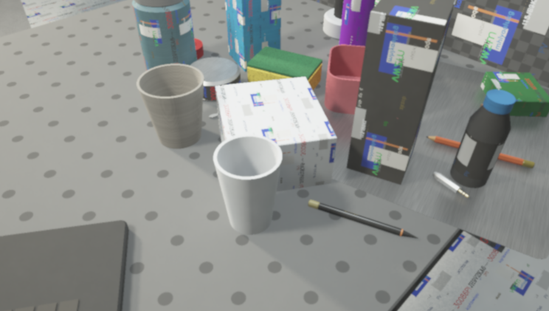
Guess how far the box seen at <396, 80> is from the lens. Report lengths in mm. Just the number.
454
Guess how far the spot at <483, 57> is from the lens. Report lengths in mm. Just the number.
1033
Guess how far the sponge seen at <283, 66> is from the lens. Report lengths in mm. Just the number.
678
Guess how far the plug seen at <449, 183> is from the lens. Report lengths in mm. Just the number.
527
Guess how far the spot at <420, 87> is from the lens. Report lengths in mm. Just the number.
447
